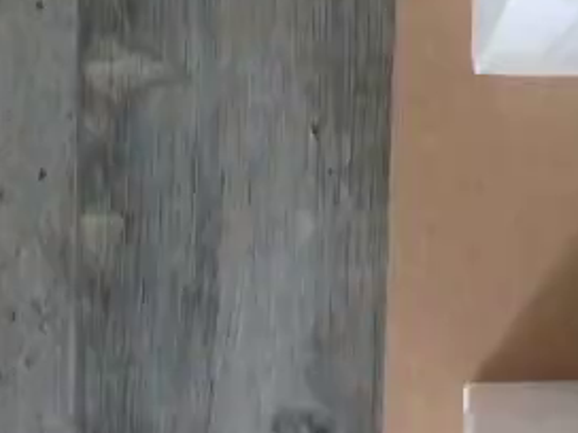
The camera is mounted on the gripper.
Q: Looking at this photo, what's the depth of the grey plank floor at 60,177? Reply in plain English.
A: It's 38 centimeters away.
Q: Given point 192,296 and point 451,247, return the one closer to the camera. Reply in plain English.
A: Point 451,247.
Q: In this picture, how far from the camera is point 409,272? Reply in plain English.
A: 30 centimeters from the camera.
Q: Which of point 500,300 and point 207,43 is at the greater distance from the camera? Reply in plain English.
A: It would be point 207,43.
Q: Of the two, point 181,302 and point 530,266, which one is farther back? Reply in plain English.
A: Farther: point 181,302
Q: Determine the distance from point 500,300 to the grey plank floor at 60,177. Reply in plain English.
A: I'd say 14 centimeters.
